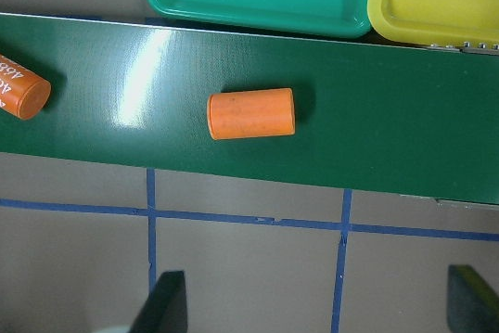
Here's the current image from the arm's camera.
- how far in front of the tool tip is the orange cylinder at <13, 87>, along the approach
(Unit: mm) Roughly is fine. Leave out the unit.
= 267
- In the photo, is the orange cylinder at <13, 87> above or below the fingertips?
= above
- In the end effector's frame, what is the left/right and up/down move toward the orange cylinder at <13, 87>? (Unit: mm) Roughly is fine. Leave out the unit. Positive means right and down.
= (-275, -63)
